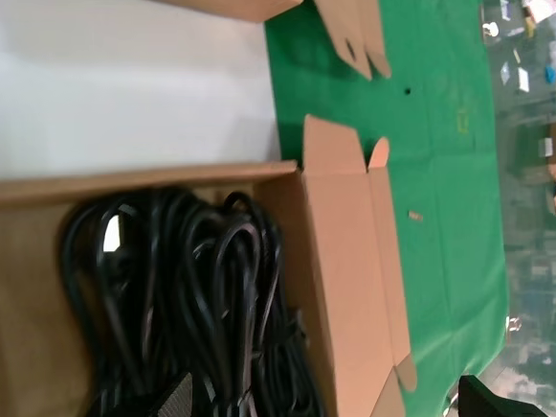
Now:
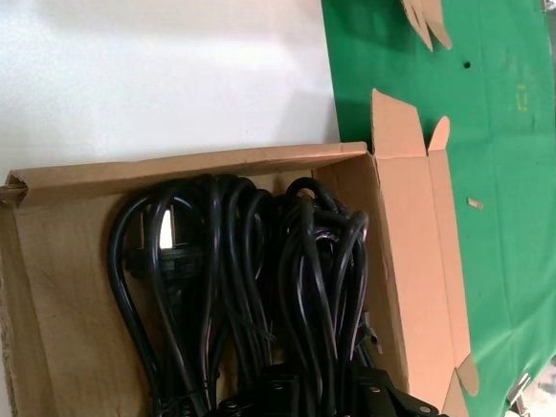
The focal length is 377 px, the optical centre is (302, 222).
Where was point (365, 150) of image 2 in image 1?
[294, 168]
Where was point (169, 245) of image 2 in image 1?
[116, 247]
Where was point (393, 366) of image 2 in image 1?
[322, 359]
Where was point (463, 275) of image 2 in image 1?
[403, 281]
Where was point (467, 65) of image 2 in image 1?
[408, 91]
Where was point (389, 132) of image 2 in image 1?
[324, 152]
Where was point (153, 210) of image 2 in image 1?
[99, 218]
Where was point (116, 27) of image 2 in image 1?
[74, 60]
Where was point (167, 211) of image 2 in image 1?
[114, 218]
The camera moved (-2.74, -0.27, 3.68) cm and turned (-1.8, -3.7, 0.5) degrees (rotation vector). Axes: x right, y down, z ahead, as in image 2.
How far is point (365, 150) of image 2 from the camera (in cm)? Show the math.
In image 1: (294, 168)
Lens distortion: small
With the camera's turn undone = (294, 168) rotated by (1.8, 3.7, -0.5) degrees = (318, 156)
Disparity in x = 318 - 365 = -47 px
Pixels from centre = 318 - 302 = 16 px
Depth = (focal length · move right - pixels from centre · move ahead) / disparity = (377 · (-2.74) - 16 · 3.68) / (-47) = (-1032.98 - 58.88) / (-47) = -1091.86 / (-47) = 23.2 cm
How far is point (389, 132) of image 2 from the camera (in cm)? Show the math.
In image 1: (324, 152)
Lens distortion: small
With the camera's turn undone = (324, 152) rotated by (1.8, 3.7, -0.5) degrees = (348, 139)
Disparity in x = 348 - 389 = -41 px
Pixels from centre = 348 - 302 = 46 px
Depth = (focal length · move right - pixels from centre · move ahead) / disparity = (377 · (-2.74) - 46 · 3.68) / (-41) = (-1032.98 - 169.28) / (-41) = -1202.26 / (-41) = 29.3 cm
